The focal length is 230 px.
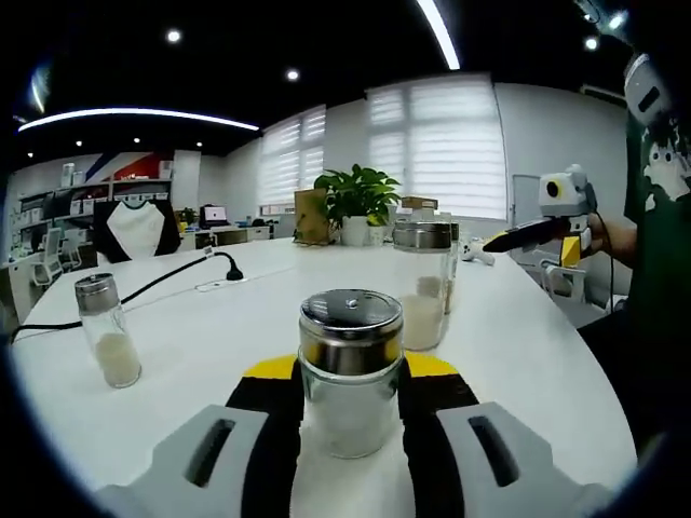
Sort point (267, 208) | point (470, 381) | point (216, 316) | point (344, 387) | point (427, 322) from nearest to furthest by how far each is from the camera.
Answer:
point (344, 387)
point (470, 381)
point (427, 322)
point (216, 316)
point (267, 208)

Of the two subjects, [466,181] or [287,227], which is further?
[287,227]

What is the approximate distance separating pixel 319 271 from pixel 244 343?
1.070ft

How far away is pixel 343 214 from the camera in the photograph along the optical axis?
3.101ft

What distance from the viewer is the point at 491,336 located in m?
0.21

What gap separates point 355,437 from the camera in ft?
0.30

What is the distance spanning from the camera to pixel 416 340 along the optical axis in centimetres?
19.5

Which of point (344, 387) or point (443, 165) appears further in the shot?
point (443, 165)

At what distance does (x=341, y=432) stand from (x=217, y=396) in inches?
3.93

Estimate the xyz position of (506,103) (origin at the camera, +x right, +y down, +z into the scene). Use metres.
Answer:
(1.711, -1.704, 1.635)

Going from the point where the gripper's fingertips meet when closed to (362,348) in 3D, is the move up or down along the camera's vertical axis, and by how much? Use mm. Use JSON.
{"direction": "up", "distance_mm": 17}

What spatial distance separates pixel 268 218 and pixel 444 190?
3.03m

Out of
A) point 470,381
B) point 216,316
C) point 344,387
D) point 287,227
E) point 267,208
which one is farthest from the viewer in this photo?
point 267,208

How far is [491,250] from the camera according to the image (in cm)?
29.1

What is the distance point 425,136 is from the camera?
224.1cm

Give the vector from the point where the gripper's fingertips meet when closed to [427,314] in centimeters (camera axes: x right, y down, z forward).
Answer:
(6.9, 0.2, 6.6)

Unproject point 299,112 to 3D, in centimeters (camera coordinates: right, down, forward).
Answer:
(-88.1, -237.5, 313.2)

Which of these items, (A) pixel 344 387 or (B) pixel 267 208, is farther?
(B) pixel 267 208

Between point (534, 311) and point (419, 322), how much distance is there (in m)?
0.23

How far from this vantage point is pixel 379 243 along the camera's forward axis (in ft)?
3.26

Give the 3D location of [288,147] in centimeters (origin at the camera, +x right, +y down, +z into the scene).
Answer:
(-108.8, -185.2, 342.5)

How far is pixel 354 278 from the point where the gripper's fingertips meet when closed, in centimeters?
33.5

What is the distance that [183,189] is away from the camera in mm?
3645

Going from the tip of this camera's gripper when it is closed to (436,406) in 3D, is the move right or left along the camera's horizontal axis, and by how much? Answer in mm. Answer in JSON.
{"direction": "right", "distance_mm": 30}

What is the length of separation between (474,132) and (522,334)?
2528 mm

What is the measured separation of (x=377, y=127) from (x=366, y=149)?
32.5cm

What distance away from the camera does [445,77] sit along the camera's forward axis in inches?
76.27
